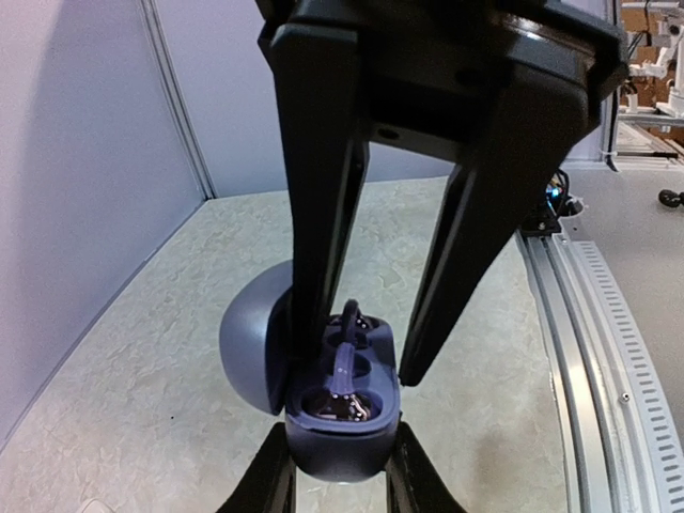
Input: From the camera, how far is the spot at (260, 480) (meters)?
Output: 0.067 m.
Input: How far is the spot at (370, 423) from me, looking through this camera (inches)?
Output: Around 2.8 in.
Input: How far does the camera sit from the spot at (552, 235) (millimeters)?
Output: It's roughly 503 mm from the lens.
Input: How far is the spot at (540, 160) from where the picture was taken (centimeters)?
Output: 6.5 cm, roughly.
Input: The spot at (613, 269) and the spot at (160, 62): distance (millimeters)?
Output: Roughly 1032 mm.
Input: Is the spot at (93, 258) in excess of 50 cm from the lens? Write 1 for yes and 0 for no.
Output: 1
